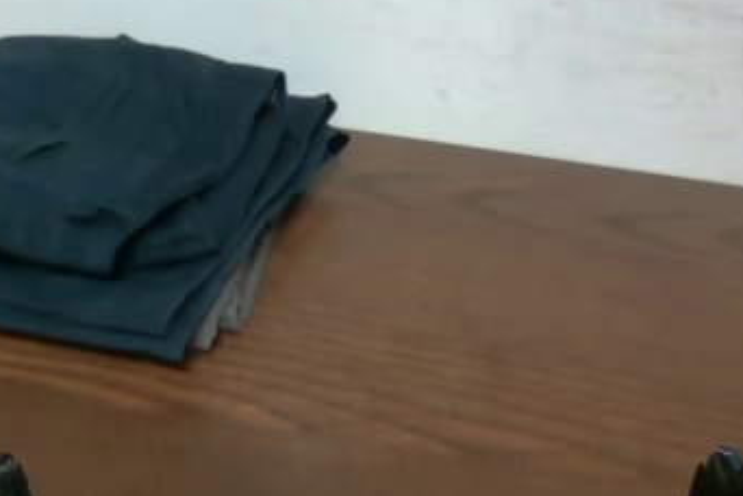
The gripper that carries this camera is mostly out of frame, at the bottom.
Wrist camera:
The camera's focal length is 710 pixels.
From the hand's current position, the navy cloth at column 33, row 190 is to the left.
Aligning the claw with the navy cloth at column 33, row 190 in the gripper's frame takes 16.4 centimetres left and 6.1 centimetres down.
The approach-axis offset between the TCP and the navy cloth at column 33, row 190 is 25.5 centimetres.
